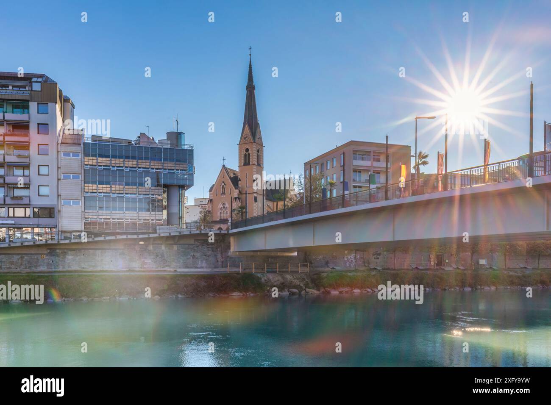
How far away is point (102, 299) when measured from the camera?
45.9 m

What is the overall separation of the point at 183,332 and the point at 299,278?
90.6 ft

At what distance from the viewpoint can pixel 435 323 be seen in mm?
34031

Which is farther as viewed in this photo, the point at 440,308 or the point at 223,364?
the point at 440,308

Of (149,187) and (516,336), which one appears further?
(149,187)

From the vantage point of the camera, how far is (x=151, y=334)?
2948cm

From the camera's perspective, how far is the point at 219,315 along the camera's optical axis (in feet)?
122

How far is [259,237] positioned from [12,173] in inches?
1603

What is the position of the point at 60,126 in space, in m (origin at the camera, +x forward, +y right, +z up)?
(69.56, -33.89, 12.08)

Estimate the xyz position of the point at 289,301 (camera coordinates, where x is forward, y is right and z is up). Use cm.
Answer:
(4678, 151, -1055)

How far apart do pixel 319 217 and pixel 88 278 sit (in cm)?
2725

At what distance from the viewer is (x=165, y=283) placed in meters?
48.4

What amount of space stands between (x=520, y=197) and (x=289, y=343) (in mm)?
15564

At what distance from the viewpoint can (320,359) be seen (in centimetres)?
2359

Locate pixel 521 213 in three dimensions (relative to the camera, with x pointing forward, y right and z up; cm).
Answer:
(2081, 1162, -51)

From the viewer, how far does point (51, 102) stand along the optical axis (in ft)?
219

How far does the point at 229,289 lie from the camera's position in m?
50.2

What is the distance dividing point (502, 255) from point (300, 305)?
48.4 meters

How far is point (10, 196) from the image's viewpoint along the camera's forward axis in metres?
65.1

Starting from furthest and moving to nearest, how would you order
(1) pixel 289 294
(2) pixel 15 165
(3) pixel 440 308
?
1. (2) pixel 15 165
2. (1) pixel 289 294
3. (3) pixel 440 308

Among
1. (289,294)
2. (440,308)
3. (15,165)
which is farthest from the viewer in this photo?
(15,165)

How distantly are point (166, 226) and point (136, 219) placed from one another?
6.85 m
